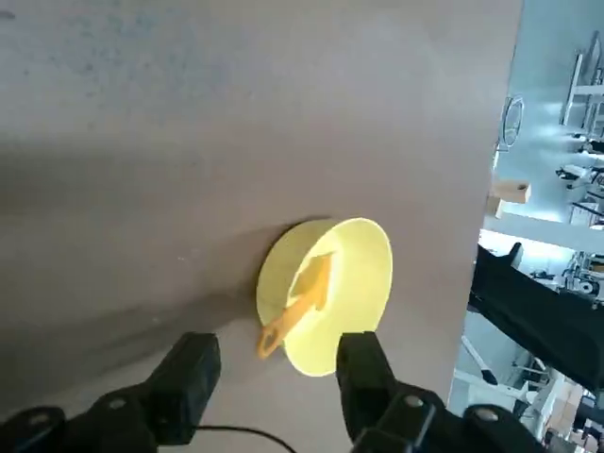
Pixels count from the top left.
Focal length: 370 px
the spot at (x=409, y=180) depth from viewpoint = 0.375 m
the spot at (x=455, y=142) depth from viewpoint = 0.431 m
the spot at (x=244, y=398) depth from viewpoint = 0.279 m
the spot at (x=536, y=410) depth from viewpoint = 1.868 m
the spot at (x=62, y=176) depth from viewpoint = 0.163 m
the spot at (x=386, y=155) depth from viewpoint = 0.338 m
